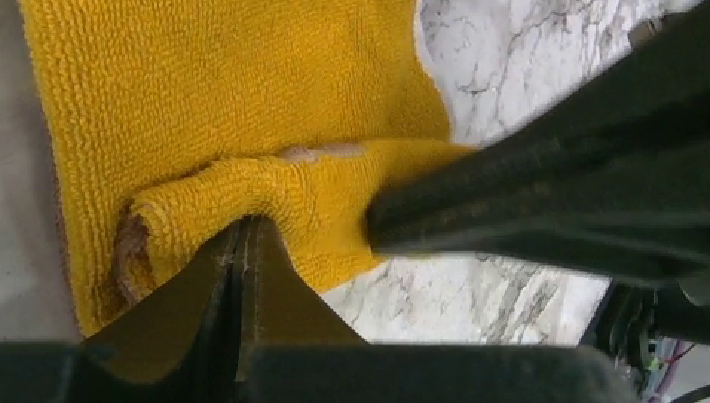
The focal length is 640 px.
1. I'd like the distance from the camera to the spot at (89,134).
Depth: 11.3 cm.
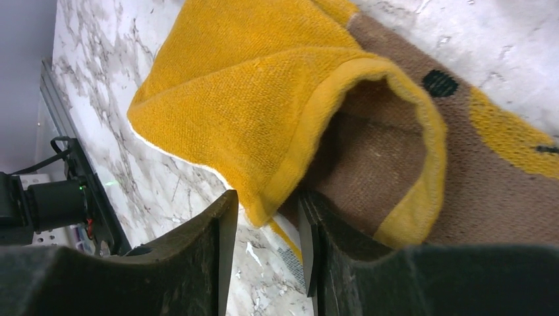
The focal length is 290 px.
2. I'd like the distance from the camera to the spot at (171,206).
Depth: 26.0 cm.
